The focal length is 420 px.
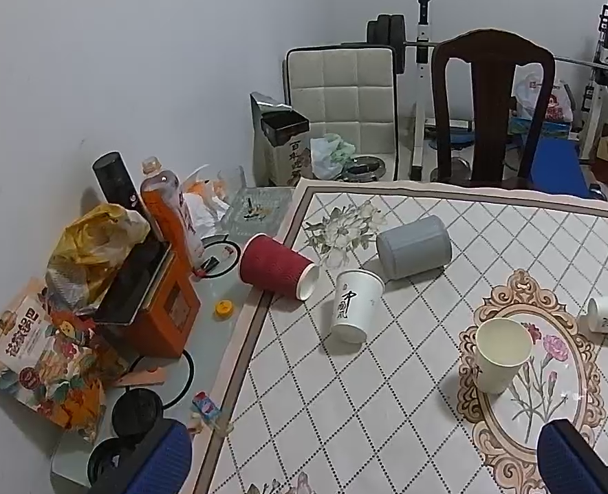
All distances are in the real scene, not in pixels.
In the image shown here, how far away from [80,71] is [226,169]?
0.385m

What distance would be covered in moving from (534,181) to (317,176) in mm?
977

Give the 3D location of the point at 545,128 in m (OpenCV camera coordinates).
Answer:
(1.248, -0.670, 1.924)

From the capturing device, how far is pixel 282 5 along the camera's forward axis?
4.671 feet

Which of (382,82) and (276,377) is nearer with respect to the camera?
(276,377)

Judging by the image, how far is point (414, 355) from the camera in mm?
569

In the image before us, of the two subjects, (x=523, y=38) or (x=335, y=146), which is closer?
(x=523, y=38)

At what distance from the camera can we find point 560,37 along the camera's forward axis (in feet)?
6.132

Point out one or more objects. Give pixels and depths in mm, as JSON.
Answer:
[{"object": "grey cup", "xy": [414, 248], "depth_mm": 635}, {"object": "orange box", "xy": [153, 307], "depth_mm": 571}, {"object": "red cup", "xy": [280, 267], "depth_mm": 652}, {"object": "patterned table", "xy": [428, 486], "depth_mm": 425}, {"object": "cream paper cup", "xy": [501, 355], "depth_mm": 453}]

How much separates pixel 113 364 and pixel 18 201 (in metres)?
0.294

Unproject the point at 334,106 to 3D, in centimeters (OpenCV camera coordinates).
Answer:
(10.4, -53.2, 154.3)

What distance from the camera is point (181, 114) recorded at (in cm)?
93.0

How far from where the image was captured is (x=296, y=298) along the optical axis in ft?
2.153

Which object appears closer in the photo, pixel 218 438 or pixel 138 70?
pixel 218 438

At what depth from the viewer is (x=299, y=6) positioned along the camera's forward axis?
5.255 feet

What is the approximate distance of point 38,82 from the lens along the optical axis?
0.524m

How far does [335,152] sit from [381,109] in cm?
24.6

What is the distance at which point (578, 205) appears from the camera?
75.8cm
